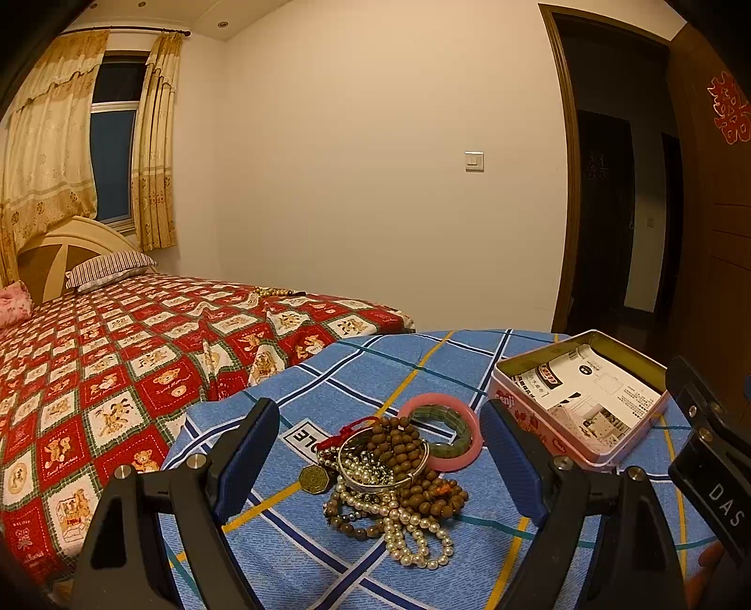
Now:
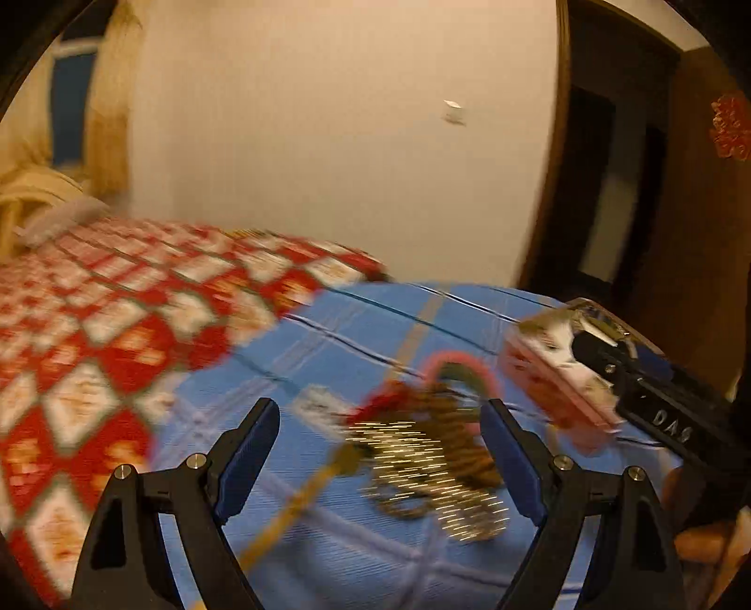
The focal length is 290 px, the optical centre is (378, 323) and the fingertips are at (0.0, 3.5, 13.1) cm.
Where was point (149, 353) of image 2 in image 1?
[177, 387]
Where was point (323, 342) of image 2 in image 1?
[318, 385]
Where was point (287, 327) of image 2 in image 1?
[291, 372]
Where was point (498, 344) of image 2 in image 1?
[487, 384]
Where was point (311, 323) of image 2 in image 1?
[311, 369]
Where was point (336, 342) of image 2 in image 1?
[330, 384]
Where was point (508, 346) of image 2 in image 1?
[495, 385]
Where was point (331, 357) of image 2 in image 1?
[322, 397]
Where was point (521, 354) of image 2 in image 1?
[507, 392]
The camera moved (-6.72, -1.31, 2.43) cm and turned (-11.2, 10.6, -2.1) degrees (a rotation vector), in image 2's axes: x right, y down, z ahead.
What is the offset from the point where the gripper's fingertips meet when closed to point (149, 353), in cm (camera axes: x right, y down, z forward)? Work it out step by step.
Match in image 1: (177, 387)
Lens distortion: large, but it has little effect on this depth
Corrected for the turn = (177, 387) rotated by (11.2, -10.6, 2.1) degrees = (90, 325)
Shift in x = 90 − 149 = -59 px
Pixels from centre = 90 − 378 = -288 px
Depth = (focal length × move right − pixels from centre × move ahead) / shift = (290 × (-6.72) − (-288) × 2.43) / (-59) = (-1948.8 − (-699.84)) / (-59) = -1248.96 / (-59) = 21.2 cm
Right of the camera ≈ -22.0 cm
Down from the camera ≈ 2.9 cm
From the fingertips = (right, down, depth) − fingertips = (-22.0, 2.9, 21.2) − (0.0, 3.5, 13.1) = (-22.0, -0.6, 8.1) cm
Between the fingers? no
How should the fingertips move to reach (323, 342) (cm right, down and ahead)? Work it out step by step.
Match in image 1: (318, 385)
Lens distortion: small
Corrected for the turn = (318, 385) rotated by (11.2, -10.6, 2.1) degrees = (260, 326)
Shift in x = 260 − 323 = -63 px
Pixels from centre = 260 − 378 = -118 px
Depth = (focal length × move right − pixels from centre × move ahead) / shift = (290 × (-6.72) − (-118) × 2.43) / (-63) = (-1948.8 − (-286.74)) / (-63) = -1662.06 / (-63) = 26.4 cm
Right of the camera = (x − centre x) × depth / focal length = (323 − 378) × 26.4 / 290 = -5.0 cm
Down from the camera = (y − centre y) × depth / focal length = (342 − 323) × 26.4 / 290 = 1.7 cm
From the fingertips = (right, down, depth) − fingertips = (-5.0, 1.7, 26.4) − (0.0, 3.5, 13.1) = (-5.0, -1.8, 13.3) cm
Between the fingers? no
